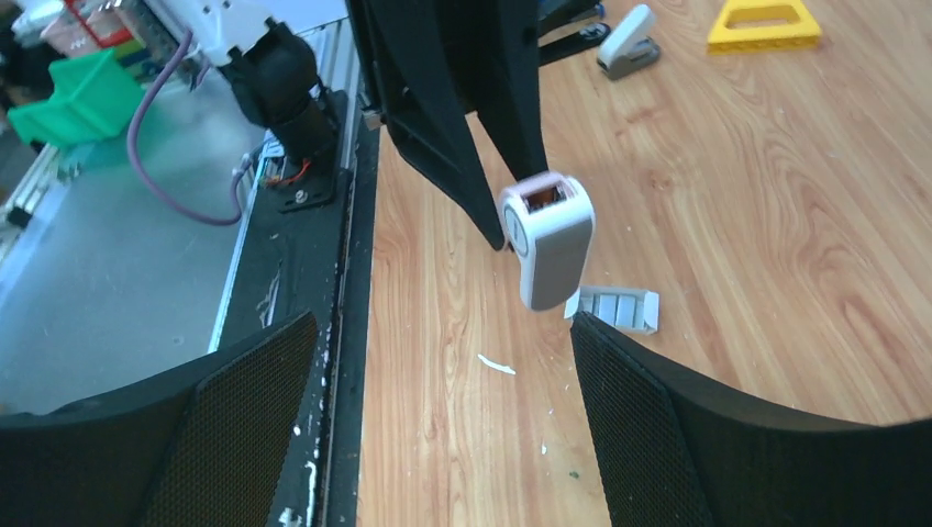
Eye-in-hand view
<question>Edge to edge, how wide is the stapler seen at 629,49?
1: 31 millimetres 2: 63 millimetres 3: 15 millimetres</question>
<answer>2</answer>
